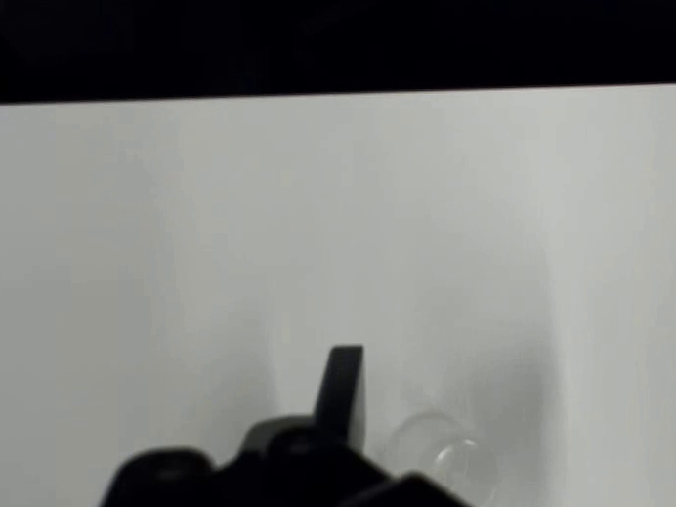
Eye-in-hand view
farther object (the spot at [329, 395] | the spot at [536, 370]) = spot at [536, 370]
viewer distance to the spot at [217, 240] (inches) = 7.9
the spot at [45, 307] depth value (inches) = 7.7
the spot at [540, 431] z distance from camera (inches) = 8.2
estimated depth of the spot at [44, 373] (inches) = 7.6
